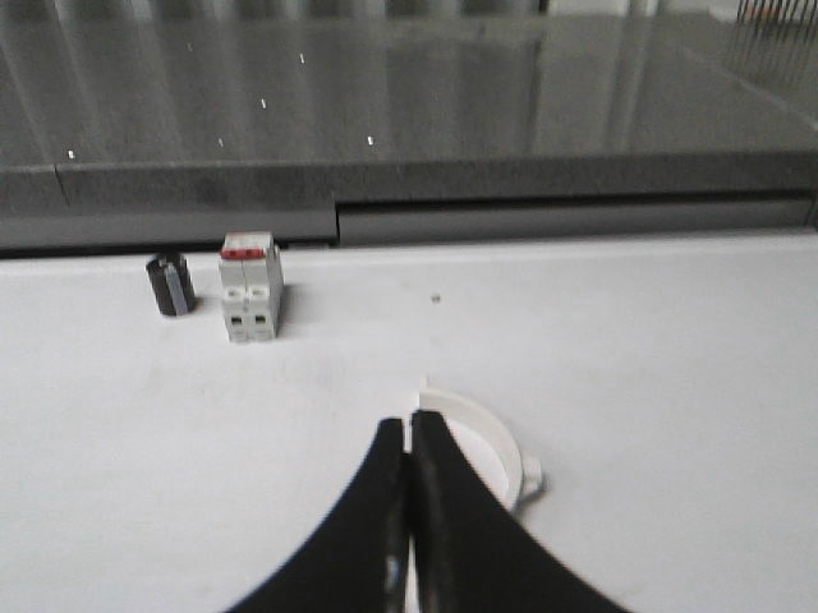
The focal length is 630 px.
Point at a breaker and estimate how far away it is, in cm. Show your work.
Pixel: (251, 261)
Edge pixels: (251, 233), (251, 340)
Size in pixels = 340 - 233 = 107 px
Actual size ~ 8.3 cm
Distance from the camera = focal length * actual size / size in pixels = 630 * 8.3 / 107 = 48.9 cm
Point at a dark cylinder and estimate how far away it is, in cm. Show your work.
Pixel: (169, 273)
Edge pixels: (162, 254), (181, 313)
Size in pixels = sqrt((181 - 162)**2 + (313 - 254)**2) = 62 px
Actual size ~ 4.9 cm
Distance from the camera = focal length * actual size / size in pixels = 630 * 4.9 / 62 = 49.8 cm
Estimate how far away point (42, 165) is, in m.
0.53
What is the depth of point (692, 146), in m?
0.57
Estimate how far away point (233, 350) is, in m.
0.48
